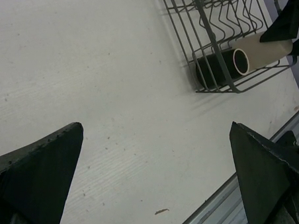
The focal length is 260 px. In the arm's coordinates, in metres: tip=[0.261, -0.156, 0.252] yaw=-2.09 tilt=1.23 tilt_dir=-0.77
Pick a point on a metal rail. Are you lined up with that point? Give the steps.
Metal rail: pixel (223, 213)
Spot straight below the gripper: (51, 158)
Gap right in the picture ≈ 0.320 m
Gap up in the picture ≈ -0.091 m
Picture right, in the arm's axes = (cos(yaw), sin(yaw)) = (cos(-2.09), sin(-2.09)) = (-0.496, -0.868)
Picture up, in the arm's axes = (-sin(yaw), cos(yaw)) = (0.868, -0.496)
Move = gap right × picture right + gap up × picture up = 0.320 × (-0.496, -0.868) + (-0.091) × (0.868, -0.496) = (-0.238, -0.233) m
Target = tip + move = (0.261, -0.156) + (-0.238, -0.233) = (0.023, -0.389) m
Distance to move = √((-0.238)² + (-0.233)²) = 0.333 m
Lined up (within 0.02 m)? 0.333 ≥ 0.02, so no
